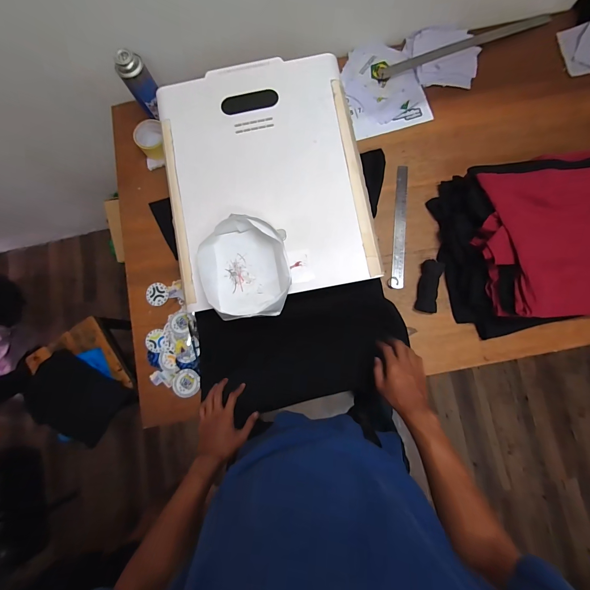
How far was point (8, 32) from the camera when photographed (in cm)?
106.2

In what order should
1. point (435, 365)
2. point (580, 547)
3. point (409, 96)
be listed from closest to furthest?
point (435, 365)
point (409, 96)
point (580, 547)

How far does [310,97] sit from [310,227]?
0.291m

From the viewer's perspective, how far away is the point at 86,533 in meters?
1.457

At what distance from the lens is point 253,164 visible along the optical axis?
608mm

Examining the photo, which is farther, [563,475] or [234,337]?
[563,475]

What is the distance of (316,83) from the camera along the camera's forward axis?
62.2cm

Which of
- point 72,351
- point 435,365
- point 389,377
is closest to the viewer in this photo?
point 389,377

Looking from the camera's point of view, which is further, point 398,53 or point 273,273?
point 398,53

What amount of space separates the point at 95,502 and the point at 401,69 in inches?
88.71

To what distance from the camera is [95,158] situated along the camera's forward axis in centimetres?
157.2

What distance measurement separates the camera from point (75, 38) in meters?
1.251

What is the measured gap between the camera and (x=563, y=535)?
132.1cm

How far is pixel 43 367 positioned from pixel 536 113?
1626 millimetres

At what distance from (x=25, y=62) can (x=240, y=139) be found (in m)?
1.250

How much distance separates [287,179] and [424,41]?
2.012 ft

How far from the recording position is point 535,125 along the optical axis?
2.422 ft

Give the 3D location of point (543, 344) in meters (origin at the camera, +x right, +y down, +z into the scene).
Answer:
(0.602, 0.119, 0.702)

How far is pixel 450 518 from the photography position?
41.3cm

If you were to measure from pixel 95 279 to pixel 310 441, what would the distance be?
63.88 inches

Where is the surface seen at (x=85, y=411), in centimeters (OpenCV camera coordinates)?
(-74.7, 41.7, 103.5)

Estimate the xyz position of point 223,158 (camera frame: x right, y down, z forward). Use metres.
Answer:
(-0.151, -0.286, 0.608)

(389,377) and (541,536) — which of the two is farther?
(541,536)
